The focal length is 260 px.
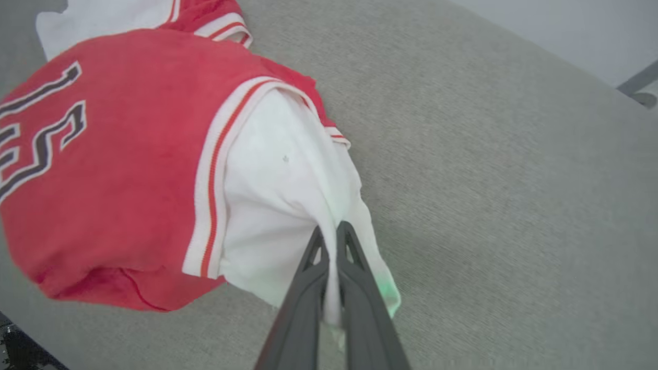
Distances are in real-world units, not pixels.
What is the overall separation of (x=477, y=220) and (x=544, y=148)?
0.338ft

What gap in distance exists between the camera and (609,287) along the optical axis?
0.642ft

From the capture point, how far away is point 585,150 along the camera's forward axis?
238mm

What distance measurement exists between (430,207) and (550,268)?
0.108 metres

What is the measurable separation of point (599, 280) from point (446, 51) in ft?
0.796

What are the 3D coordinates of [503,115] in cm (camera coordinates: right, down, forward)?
(16.0, -6.3, 23.9)

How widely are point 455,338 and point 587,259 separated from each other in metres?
0.133

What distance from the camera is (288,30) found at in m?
0.251

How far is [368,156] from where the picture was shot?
212 mm

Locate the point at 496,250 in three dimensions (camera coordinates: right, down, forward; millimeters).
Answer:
(130, 50, 196)

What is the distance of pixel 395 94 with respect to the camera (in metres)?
0.235

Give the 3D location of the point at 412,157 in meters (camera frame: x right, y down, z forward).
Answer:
(0.069, -0.023, 0.215)

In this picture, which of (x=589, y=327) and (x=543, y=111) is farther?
(x=543, y=111)

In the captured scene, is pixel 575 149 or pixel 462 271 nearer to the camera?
pixel 462 271

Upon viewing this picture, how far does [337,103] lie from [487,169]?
13.8 centimetres

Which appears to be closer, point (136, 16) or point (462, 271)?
point (462, 271)

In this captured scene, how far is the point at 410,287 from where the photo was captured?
0.184m

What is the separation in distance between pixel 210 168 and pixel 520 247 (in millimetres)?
227

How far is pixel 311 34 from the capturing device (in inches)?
9.92

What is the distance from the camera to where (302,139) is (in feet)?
0.354

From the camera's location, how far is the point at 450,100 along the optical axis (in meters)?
0.239
